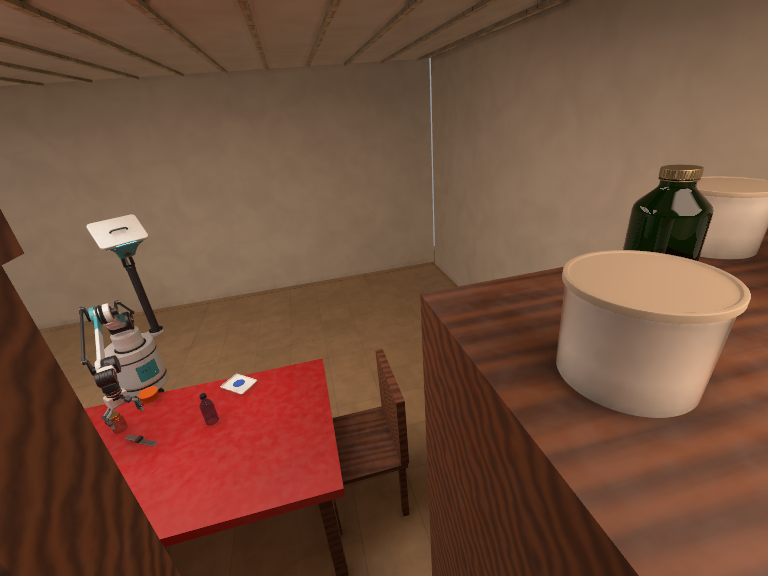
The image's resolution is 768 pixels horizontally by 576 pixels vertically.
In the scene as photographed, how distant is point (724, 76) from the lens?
155.3cm

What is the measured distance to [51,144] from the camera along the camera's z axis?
3.97m

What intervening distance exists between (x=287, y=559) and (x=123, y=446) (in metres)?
1.05

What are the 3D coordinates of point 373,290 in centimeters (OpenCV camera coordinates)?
(-14.1, 3.4, 493.3)

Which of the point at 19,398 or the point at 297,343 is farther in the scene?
the point at 297,343

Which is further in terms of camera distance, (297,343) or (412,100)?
(412,100)

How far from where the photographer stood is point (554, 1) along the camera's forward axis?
7.072 feet

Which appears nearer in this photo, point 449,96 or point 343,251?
point 449,96

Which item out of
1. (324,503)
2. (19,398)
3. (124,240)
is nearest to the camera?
(19,398)

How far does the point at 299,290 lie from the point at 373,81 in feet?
9.27

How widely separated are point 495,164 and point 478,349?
328.8 centimetres

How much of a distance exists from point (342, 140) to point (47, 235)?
11.981ft

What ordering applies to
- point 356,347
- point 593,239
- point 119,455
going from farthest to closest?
point 356,347 > point 593,239 > point 119,455

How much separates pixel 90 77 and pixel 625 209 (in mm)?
4819

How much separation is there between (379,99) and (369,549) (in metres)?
4.55

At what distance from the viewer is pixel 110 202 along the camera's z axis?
4322 mm

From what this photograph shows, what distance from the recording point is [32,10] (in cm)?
155.6

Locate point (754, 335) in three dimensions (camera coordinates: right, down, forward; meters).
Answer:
(0.501, 0.064, 0.497)

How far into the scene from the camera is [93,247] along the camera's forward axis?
447.2cm

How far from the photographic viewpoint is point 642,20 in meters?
1.85

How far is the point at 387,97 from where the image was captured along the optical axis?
4.58m

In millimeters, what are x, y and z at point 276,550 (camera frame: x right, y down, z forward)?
(-602, 1469, 2059)

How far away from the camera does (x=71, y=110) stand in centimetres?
389.4
